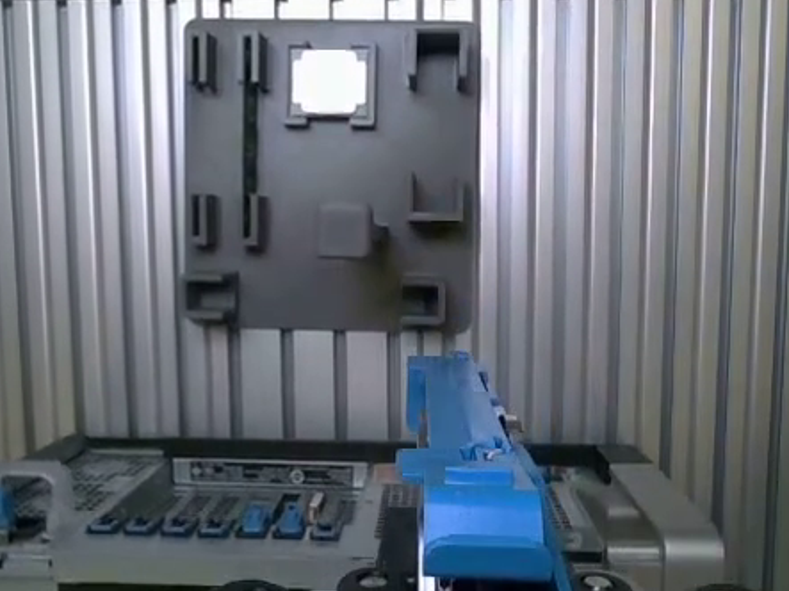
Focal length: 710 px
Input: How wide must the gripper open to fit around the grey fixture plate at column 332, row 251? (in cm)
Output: about 21 centimeters
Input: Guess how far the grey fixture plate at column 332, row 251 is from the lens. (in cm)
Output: about 36 centimeters
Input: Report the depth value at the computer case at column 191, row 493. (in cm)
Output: about 46 centimeters
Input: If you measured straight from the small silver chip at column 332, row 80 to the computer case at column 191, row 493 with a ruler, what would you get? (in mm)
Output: about 293 millimeters
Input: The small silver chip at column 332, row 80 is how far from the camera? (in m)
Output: about 0.48 meters
